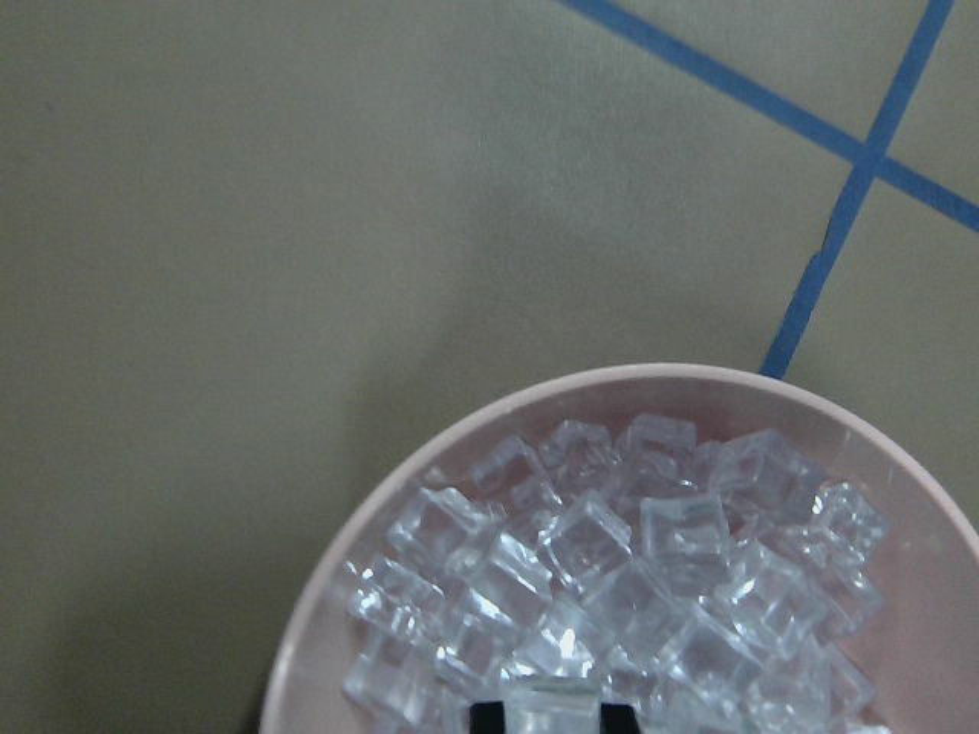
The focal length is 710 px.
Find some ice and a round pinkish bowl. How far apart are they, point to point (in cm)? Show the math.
Ice: pixel (586, 543), depth ≈ 22.4 cm
Round pinkish bowl: pixel (920, 646), depth ≈ 21.7 cm
Difference in the image plane ≈ 10.6 cm
Depth difference = 22.4 − 21.7 = 0.7 cm
Straight-line distance = √(difference in the image plane² + depth difference²) = √(10.6² + 0.7²) = 10.6 cm
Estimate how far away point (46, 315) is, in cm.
25.8
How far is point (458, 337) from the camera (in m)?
0.272
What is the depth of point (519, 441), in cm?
22.8
